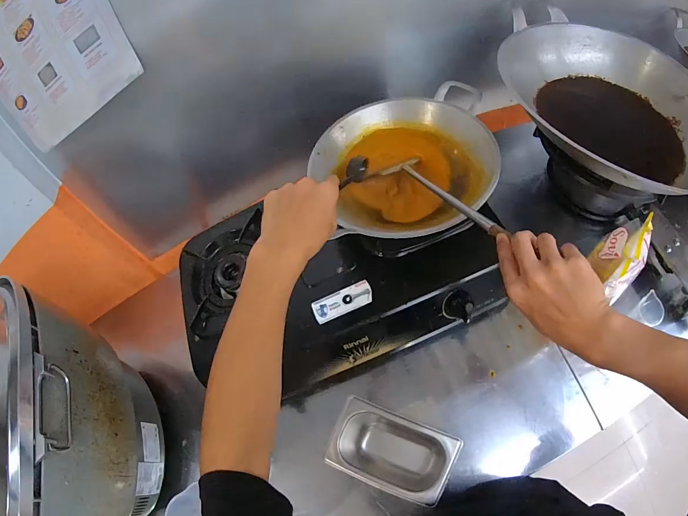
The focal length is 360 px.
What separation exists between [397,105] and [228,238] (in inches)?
15.06

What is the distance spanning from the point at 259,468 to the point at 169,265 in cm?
70.0

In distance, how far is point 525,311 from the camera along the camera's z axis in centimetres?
28.7

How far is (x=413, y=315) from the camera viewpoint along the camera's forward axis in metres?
0.54

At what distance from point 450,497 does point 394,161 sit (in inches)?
22.72

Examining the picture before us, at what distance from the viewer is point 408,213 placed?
55.7cm

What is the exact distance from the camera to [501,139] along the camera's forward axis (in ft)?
2.96

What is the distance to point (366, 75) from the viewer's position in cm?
94.1

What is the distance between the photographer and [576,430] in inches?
17.49

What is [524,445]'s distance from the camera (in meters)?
0.46

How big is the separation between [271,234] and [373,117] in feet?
1.19

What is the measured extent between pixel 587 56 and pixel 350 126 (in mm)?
567

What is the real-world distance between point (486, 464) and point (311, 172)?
0.55m

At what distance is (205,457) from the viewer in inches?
10.67

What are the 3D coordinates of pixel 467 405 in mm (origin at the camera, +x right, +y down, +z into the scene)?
(193, 238, 518)

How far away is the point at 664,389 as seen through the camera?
0.662 ft

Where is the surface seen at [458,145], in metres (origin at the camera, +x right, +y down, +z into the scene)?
(0.183, -0.191, 0.557)

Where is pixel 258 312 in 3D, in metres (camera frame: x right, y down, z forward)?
(-0.079, 0.048, 0.319)
